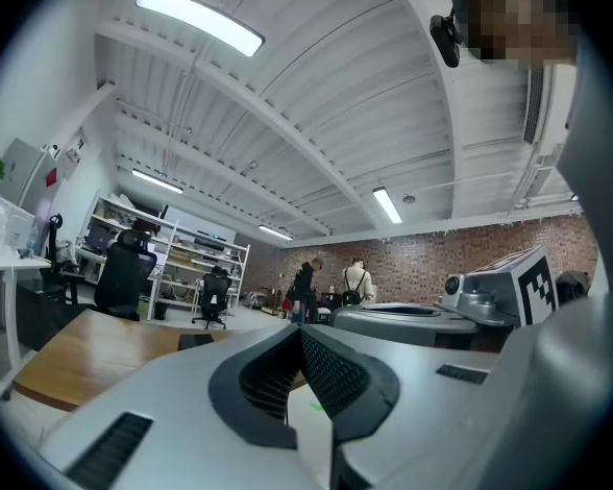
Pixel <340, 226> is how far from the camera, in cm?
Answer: 455
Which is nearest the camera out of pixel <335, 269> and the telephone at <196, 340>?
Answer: telephone at <196, 340>
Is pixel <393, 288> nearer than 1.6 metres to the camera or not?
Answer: No.
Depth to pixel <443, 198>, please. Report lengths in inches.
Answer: 97
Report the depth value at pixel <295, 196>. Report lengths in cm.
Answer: 333
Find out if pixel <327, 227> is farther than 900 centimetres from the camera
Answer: No.
